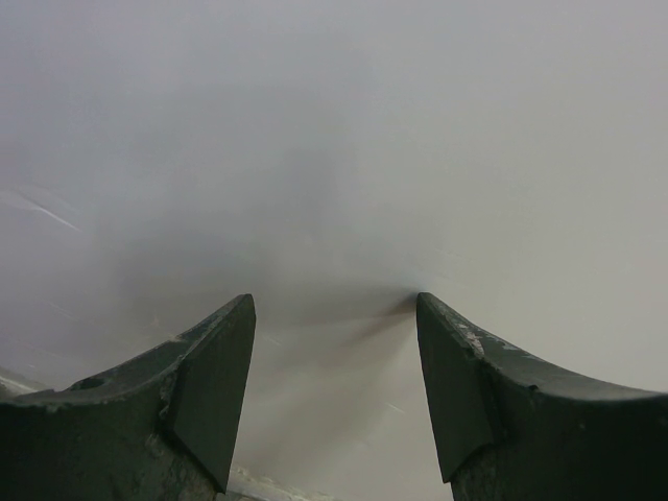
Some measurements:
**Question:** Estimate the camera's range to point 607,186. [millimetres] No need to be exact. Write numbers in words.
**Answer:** One hundred thirteen millimetres

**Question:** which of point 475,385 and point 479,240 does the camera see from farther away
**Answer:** Point 479,240

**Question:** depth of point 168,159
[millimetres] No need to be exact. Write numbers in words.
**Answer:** One hundred eighteen millimetres

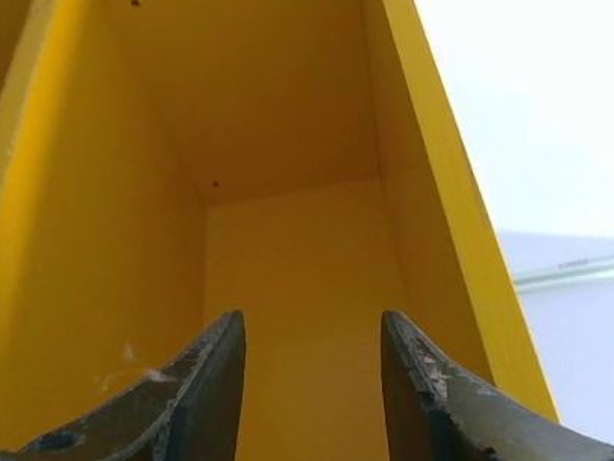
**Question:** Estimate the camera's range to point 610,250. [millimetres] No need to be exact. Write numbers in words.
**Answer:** Nine hundred fifty-one millimetres

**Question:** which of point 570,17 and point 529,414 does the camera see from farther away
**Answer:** Point 570,17

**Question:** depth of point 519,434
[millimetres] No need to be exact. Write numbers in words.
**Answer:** Seventy millimetres

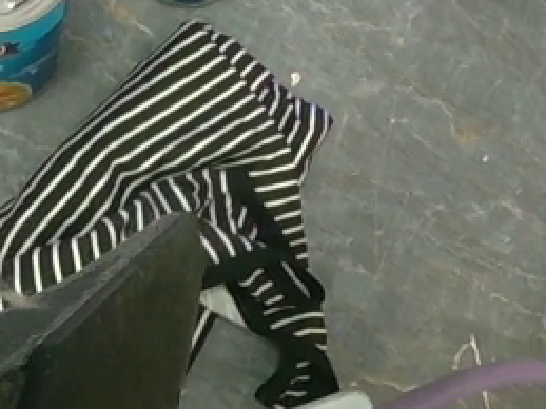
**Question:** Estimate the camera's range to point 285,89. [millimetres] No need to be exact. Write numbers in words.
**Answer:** Five hundred eighteen millimetres

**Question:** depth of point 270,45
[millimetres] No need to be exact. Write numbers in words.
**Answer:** Five hundred thirty-one millimetres

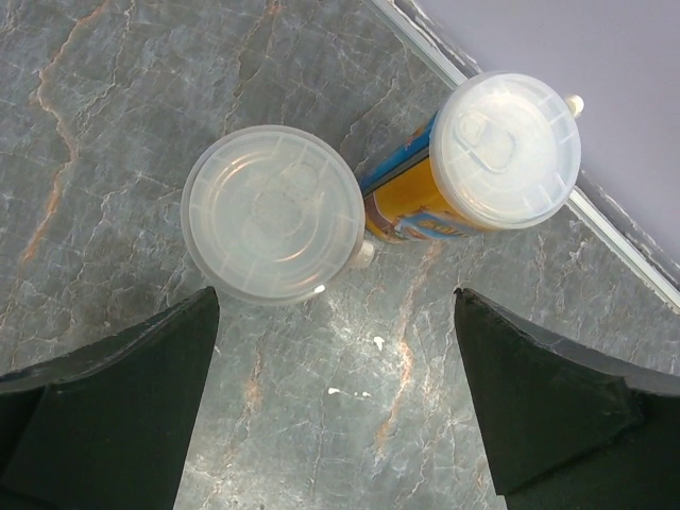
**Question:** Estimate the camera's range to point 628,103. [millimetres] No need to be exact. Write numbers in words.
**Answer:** Three hundred nine millimetres

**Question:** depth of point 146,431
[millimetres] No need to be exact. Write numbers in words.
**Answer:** Ninety-four millimetres

